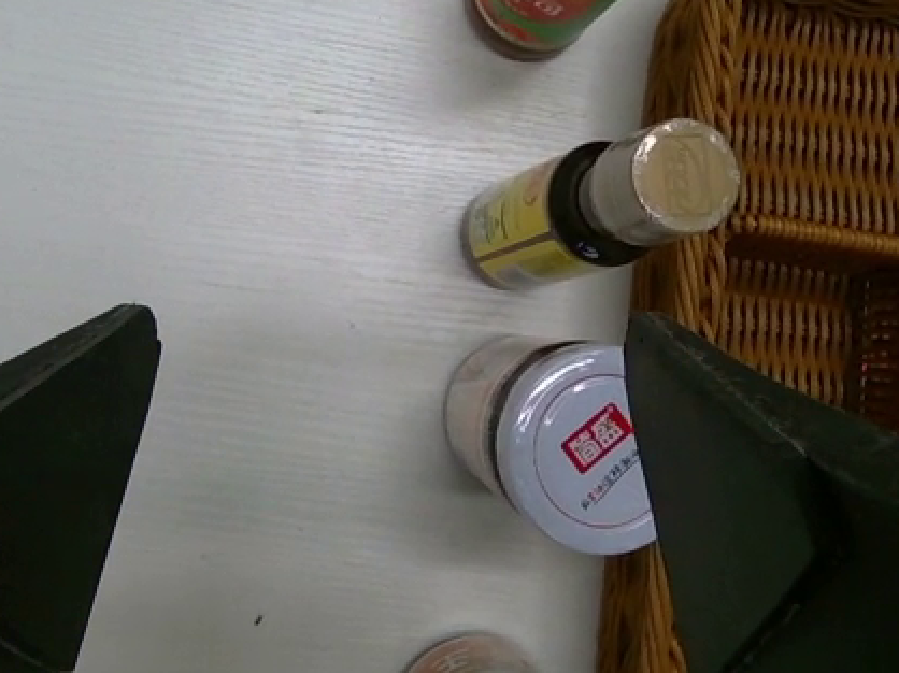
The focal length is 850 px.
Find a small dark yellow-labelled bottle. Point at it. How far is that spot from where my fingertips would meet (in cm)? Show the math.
Where the fingertips would meet: at (385, 329), depth ≈ 14.9 cm
Small dark yellow-labelled bottle: at (583, 213), depth ≈ 23.0 cm
Ahead = object depth − fingertip depth = 23.0 − 14.9 = 8.1 cm
Right of the fingertips ≈ 5.1 cm
Down from the fingertips ≈ -2.2 cm
Straight-line distance = √(ahead² + right² + down²) = √(8.1² + 5.1² + (-2.2)²) = 9.8 cm
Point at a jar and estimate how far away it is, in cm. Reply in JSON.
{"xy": [540, 424], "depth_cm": 24.3}
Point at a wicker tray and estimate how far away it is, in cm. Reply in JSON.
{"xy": [889, 63], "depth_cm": 37.3}
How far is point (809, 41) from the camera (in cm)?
37.0
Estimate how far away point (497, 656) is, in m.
0.303
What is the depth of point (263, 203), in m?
0.330
